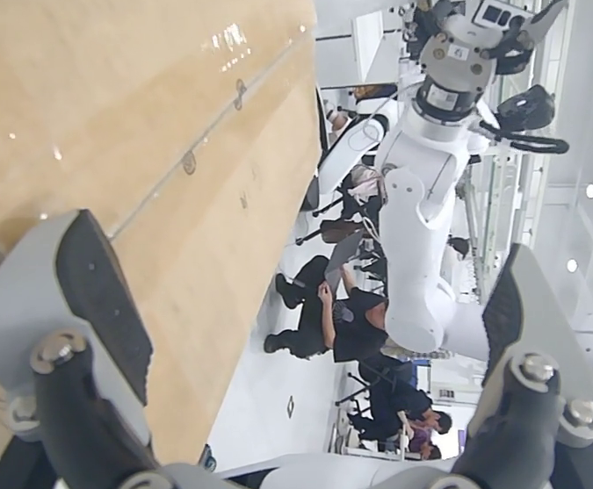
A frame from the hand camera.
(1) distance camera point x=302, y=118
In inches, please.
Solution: 12.6 inches
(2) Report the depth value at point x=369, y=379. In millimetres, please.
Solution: 4195 millimetres
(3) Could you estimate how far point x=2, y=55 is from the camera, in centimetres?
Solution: 9.0 centimetres
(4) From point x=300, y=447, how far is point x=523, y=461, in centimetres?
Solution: 358.2 centimetres
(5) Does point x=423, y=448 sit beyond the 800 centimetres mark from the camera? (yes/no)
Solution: No
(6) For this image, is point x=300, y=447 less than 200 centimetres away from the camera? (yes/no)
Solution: No
